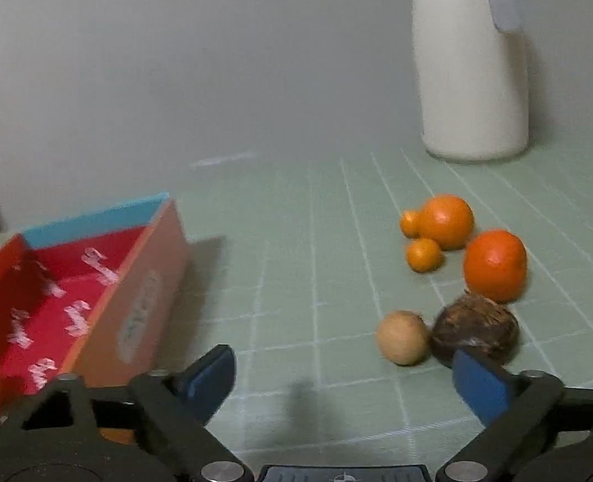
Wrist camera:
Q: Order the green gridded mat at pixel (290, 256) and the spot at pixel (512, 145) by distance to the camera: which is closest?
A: green gridded mat at pixel (290, 256)
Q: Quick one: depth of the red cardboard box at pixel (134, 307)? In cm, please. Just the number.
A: 21.8
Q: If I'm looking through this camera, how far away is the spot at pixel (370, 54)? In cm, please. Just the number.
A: 49.1
